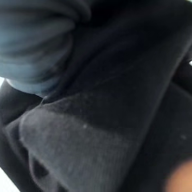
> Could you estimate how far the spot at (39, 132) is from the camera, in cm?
5 cm, roughly.
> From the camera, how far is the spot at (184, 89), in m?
Close to 0.07 m.
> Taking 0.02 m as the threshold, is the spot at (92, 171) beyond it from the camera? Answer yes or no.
Yes.
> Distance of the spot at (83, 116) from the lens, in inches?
The depth is 2 in.
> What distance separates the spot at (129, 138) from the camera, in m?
Looks like 0.05 m.
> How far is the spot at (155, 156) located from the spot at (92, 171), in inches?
About 1 in.
